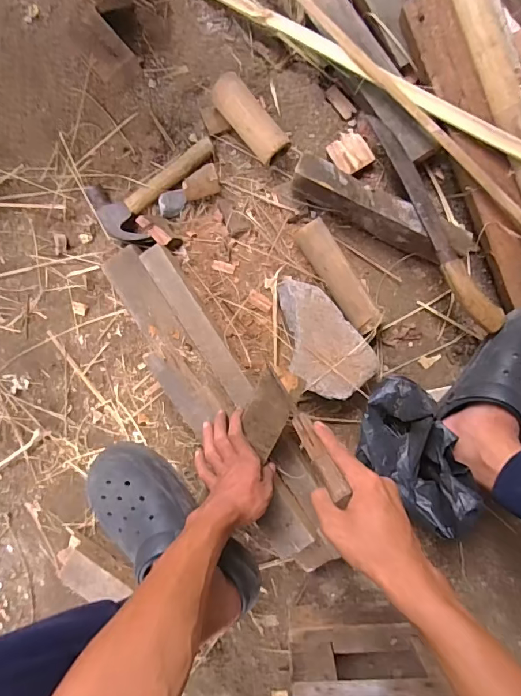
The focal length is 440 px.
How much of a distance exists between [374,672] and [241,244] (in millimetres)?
714

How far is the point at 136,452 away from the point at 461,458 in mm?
433

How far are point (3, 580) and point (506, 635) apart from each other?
830mm

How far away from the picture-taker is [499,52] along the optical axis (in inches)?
23.44

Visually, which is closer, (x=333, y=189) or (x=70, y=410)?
(x=333, y=189)

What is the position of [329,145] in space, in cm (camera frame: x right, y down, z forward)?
(10.7, -31.2, 67.6)

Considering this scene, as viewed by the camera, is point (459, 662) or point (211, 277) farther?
point (211, 277)

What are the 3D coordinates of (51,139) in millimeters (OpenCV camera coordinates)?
(-336, -334, 706)

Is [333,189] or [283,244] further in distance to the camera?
[283,244]

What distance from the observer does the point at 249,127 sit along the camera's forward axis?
25.63 inches

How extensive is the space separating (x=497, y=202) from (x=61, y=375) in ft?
2.352

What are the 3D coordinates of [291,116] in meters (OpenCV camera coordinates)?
(0.049, -0.366, 0.696)

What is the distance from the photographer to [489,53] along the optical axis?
603 millimetres

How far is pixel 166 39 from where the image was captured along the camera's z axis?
2.295 ft

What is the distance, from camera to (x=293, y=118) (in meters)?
0.697

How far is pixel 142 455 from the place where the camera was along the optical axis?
0.577 metres

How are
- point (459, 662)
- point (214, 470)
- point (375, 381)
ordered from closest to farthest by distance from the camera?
point (459, 662) < point (214, 470) < point (375, 381)

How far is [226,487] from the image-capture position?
20.17 inches

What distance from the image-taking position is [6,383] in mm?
722

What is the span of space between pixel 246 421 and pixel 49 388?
0.368 m

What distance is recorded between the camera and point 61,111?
0.708 metres

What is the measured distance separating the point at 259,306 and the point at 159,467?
0.937 ft

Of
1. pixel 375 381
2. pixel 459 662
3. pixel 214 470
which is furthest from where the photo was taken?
pixel 375 381
